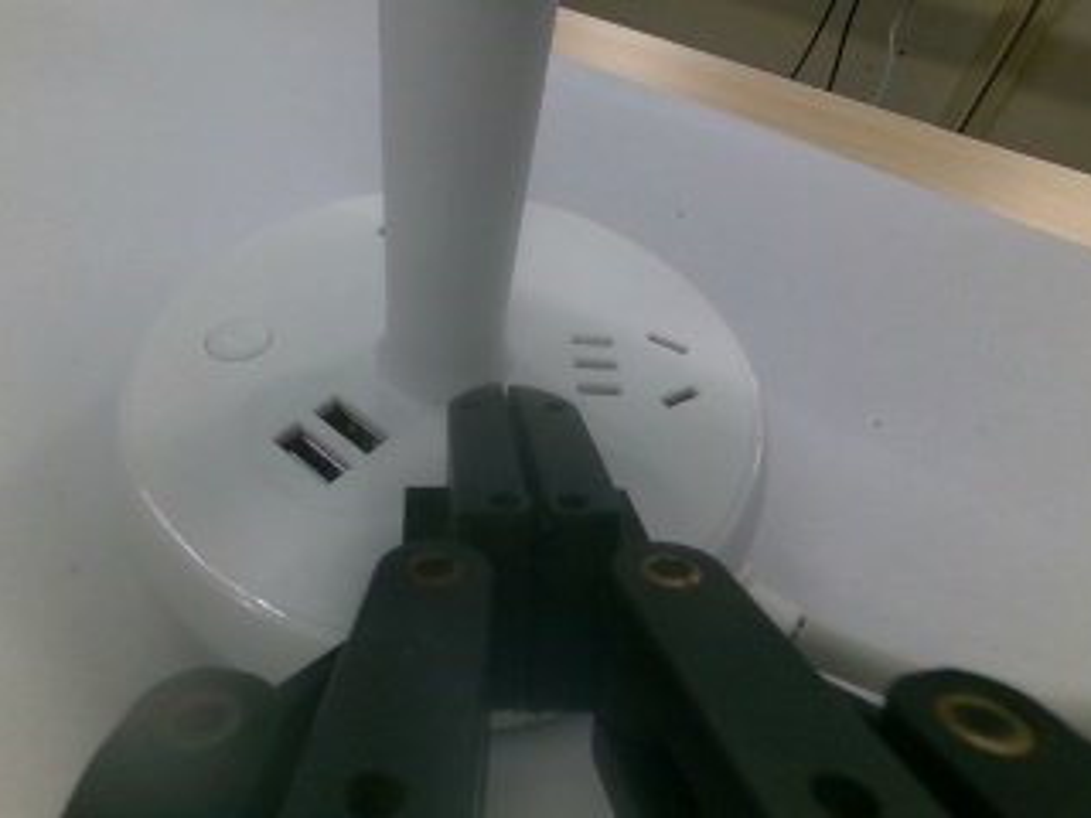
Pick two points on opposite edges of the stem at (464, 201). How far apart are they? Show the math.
Real size: about 1.6 cm
Endpoints: (383, 201), (523, 201)
Apparent size = 523 - 383 = 140 px
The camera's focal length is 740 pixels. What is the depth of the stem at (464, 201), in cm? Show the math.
Distance = focal length * real size / apparent size = 740 * 1.6 / 140 = 8.5 cm
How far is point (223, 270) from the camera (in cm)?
14.9
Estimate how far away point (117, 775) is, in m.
0.050
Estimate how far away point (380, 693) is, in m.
0.055
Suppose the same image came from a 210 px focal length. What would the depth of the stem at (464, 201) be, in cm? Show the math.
Distance = focal length * real size / apparent size = 210 * 1.6 / 140 = 2.4 cm
